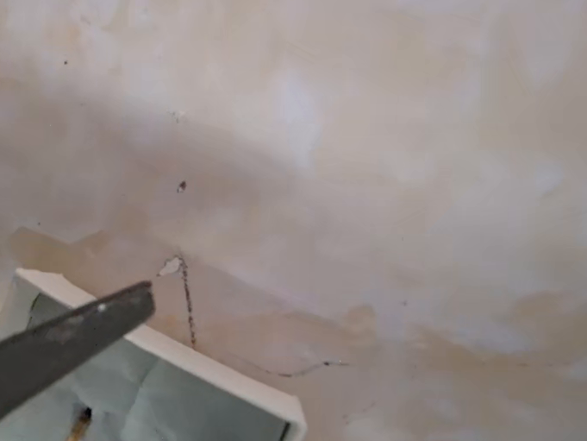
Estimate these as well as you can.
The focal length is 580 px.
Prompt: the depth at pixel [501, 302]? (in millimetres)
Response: 165 millimetres

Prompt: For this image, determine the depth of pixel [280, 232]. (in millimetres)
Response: 164 millimetres

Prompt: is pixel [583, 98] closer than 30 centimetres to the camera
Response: yes

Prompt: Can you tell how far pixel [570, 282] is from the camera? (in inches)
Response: 6.6 inches

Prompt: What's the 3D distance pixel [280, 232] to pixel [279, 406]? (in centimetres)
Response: 4.4 centimetres

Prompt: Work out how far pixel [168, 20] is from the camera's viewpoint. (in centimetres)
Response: 16.9 centimetres

